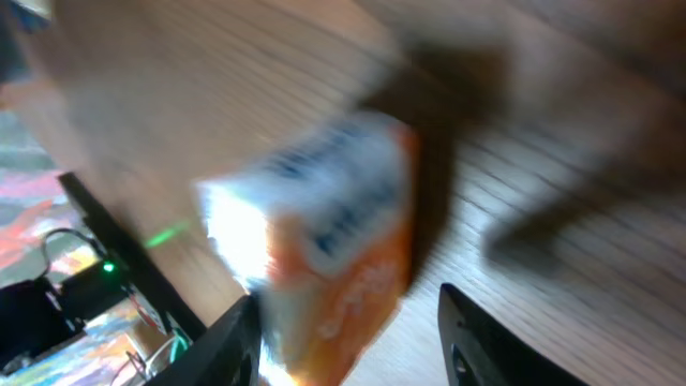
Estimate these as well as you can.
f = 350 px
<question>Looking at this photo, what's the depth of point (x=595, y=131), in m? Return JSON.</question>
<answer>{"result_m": 0.066}</answer>
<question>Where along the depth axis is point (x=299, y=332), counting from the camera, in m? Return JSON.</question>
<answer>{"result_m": 0.082}</answer>
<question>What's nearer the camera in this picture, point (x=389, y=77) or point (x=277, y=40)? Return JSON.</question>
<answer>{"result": "point (x=389, y=77)"}</answer>
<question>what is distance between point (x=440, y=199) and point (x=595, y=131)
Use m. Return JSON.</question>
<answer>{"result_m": 0.040}</answer>
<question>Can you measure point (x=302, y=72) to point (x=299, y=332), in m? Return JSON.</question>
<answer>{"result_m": 0.076}</answer>
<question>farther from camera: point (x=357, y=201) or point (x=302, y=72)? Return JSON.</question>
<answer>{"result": "point (x=302, y=72)"}</answer>
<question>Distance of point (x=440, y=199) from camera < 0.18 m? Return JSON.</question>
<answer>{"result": true}</answer>
